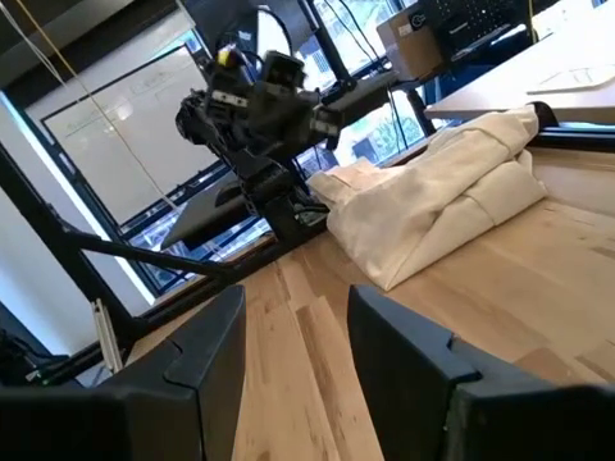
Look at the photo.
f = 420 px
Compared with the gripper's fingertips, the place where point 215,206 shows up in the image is higher.
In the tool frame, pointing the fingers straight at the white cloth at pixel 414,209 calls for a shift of 16.8 cm to the right and 9.1 cm down.
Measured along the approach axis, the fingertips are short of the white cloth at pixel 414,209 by 37.2 cm.
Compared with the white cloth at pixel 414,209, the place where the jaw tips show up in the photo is lower.
